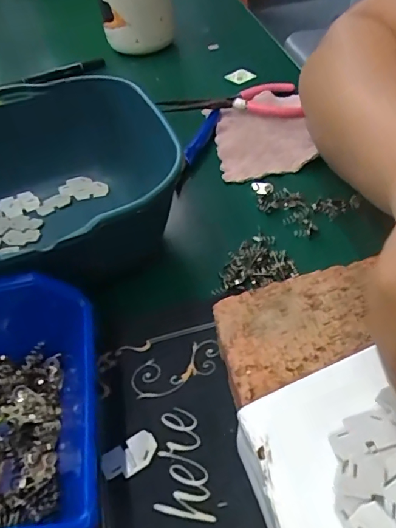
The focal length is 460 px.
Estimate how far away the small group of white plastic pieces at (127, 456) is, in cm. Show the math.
Edges: (103, 475), (156, 441)
Actual size ~ 2.9 cm
Apparent size = sqrt((156 - 103)**2 + (475 - 441)**2) = 63 px
Distance from the camera = focal length * actual size / apparent size = 460 * 2.9 / 63 = 21.2 cm
